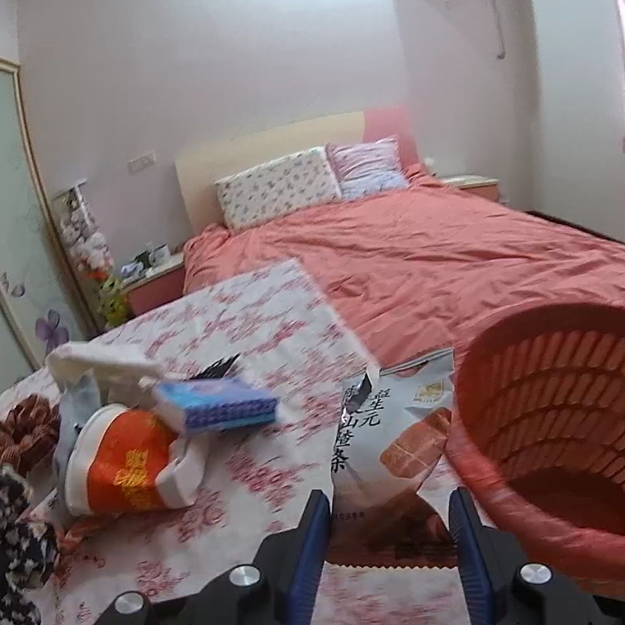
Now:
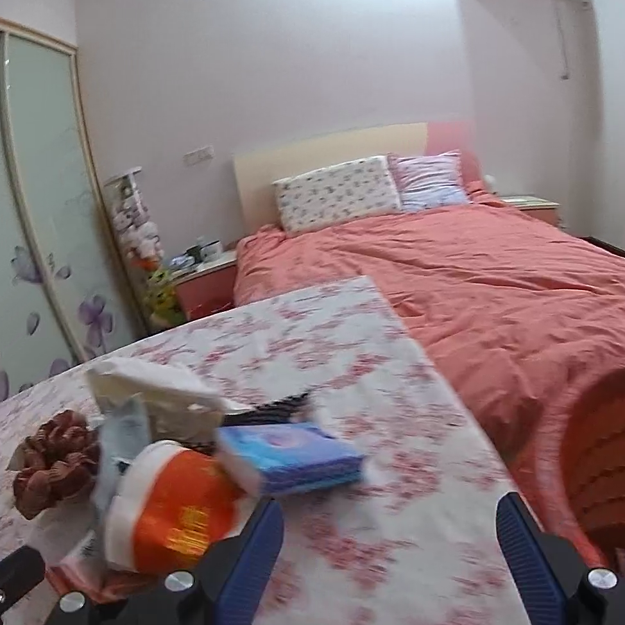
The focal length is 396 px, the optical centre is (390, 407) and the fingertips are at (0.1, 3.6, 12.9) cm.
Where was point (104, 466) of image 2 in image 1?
[63, 432]
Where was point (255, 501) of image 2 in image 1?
[184, 439]
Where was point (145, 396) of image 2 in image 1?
[97, 372]
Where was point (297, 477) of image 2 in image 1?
[215, 415]
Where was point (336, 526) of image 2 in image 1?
[254, 459]
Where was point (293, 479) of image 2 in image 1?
[213, 416]
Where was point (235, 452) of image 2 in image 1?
[166, 400]
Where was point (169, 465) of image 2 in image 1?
[116, 421]
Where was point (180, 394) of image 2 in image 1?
[126, 367]
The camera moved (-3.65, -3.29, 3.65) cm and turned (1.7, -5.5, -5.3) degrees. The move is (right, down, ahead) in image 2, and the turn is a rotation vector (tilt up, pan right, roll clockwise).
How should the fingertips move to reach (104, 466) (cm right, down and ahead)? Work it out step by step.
Same point in image 1: (63, 432)
Lens distortion: too large to triangulate
Depth by eye ≈ 18.1 cm
Right of the camera ≈ -16.4 cm
Down from the camera ≈ 3.4 cm
Offset = (right, down, depth) - fingertips = (-16.4, 3.4, 18.1) - (0.1, 3.6, 12.9) = (-16.5, -0.2, 5.2) cm
If I closed now, would that point be between the fingertips? no
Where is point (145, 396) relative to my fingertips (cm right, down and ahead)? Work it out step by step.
Same point in image 1: (97, 372)
Lens distortion: too large to triangulate
Depth by eye ≈ 23.3 cm
Right of the camera ≈ -16.7 cm
Down from the camera ≈ -0.7 cm
Offset = (right, down, depth) - fingertips = (-16.7, -0.7, 23.3) - (0.1, 3.6, 12.9) = (-16.8, -4.3, 10.4) cm
If I closed now, would that point be between the fingertips? no
